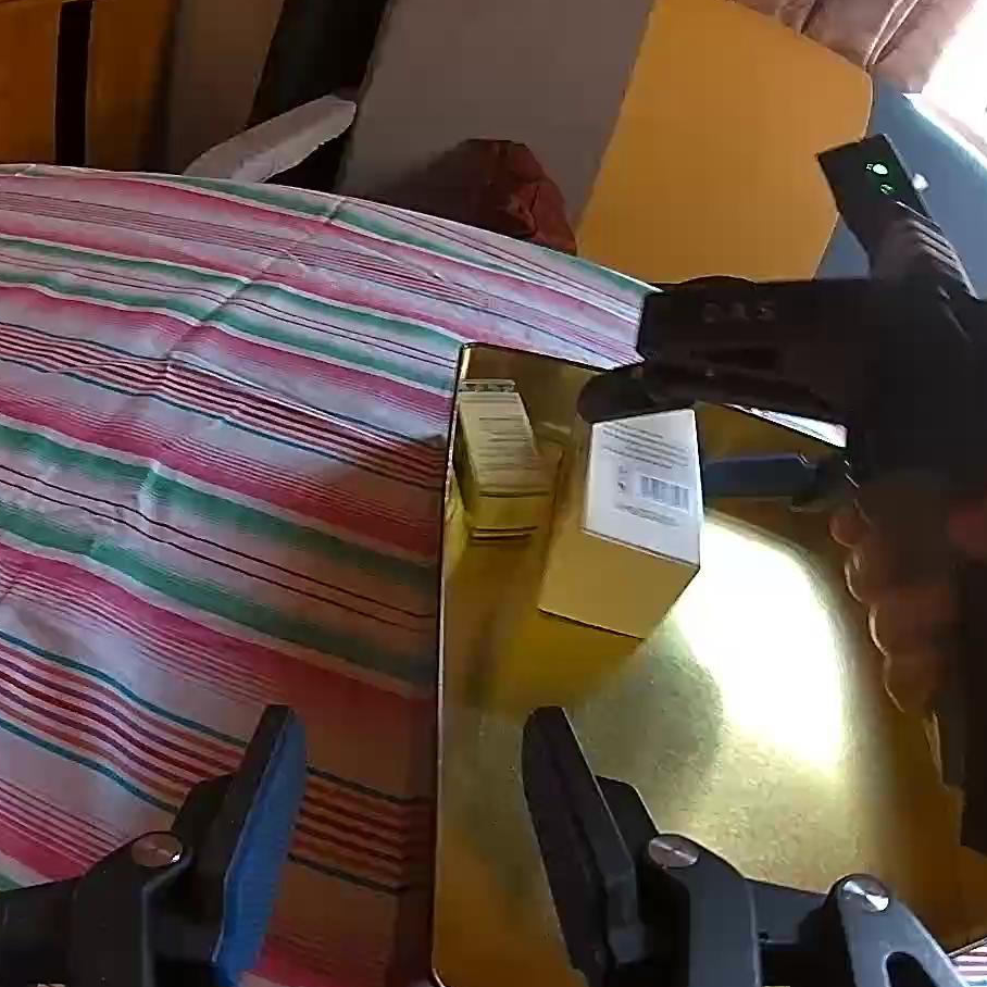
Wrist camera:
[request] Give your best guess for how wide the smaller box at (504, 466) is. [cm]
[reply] 3.8 centimeters
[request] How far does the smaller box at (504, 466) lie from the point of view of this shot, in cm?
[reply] 27.2 centimeters
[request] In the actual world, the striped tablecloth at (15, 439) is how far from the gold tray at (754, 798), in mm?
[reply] 363 millimeters
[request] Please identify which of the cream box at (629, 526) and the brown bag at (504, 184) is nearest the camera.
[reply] the cream box
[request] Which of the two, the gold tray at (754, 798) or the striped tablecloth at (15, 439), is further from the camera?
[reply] the striped tablecloth
